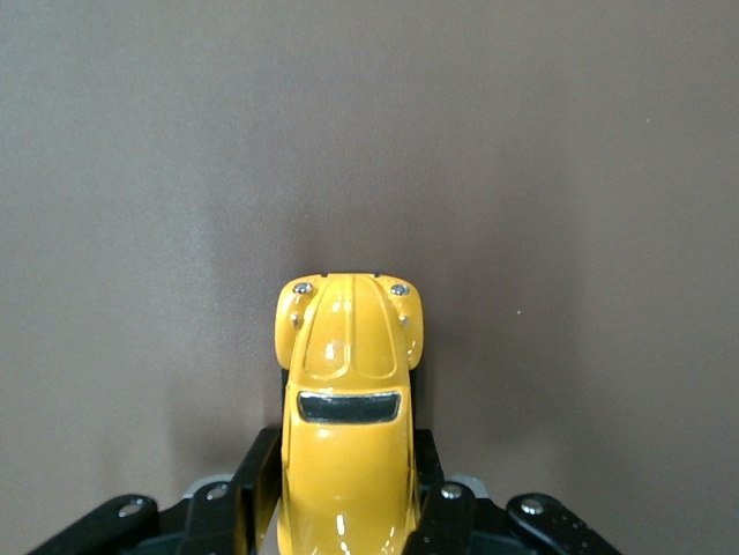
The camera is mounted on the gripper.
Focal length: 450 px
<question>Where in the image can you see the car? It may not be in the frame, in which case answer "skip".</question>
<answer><349, 406></answer>
